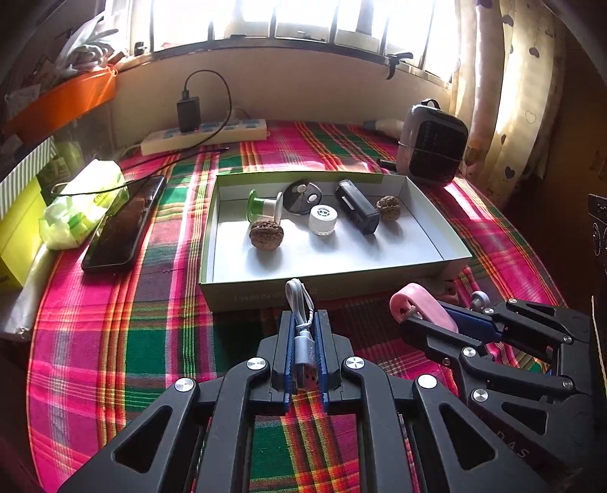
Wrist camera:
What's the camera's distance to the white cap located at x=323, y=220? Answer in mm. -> That's 218 mm.
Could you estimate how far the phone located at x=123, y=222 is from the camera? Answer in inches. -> Its depth is about 8 in.
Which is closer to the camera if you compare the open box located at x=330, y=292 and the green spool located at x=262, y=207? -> The open box, it seems.
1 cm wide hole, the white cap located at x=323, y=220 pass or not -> no
